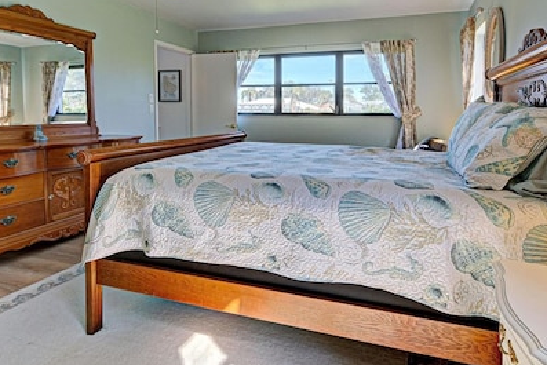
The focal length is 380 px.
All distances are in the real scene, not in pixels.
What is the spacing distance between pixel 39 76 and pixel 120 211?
93.8 inches

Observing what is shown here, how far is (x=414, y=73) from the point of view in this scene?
4773mm

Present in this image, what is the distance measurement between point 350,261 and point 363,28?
4290mm

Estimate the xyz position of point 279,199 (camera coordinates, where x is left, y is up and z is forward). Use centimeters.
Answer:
(-2, -6, 164)

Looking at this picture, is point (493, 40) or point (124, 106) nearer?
point (493, 40)

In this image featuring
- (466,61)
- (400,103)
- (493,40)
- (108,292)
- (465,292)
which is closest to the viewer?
(465,292)

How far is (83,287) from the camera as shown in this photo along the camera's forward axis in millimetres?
2558

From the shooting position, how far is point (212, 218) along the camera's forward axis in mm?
1732

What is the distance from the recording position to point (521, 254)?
1.33m

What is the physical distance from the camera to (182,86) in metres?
5.61

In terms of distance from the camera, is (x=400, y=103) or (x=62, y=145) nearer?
(x=62, y=145)

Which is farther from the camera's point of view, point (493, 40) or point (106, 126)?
point (106, 126)

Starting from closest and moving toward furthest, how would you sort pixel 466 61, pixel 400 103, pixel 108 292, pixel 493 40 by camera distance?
pixel 108 292, pixel 493 40, pixel 466 61, pixel 400 103

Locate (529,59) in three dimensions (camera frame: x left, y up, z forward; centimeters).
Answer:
(-140, 68, 203)

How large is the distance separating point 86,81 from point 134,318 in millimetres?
2706

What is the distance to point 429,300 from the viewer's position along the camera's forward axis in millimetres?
1425

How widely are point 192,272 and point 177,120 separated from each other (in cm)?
413

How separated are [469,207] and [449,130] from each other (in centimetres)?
382

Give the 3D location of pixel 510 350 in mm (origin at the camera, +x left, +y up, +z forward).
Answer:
(-596, -417, 1002)

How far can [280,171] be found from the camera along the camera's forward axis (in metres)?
1.88

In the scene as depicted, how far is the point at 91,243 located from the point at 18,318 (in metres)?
0.73

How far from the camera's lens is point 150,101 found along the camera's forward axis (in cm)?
486

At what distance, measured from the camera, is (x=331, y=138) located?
5304 mm
